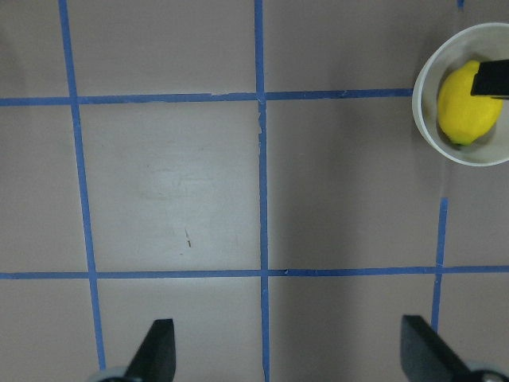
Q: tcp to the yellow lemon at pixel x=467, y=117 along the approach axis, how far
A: approx. 27.0 cm
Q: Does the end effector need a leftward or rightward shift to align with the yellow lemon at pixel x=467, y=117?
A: right
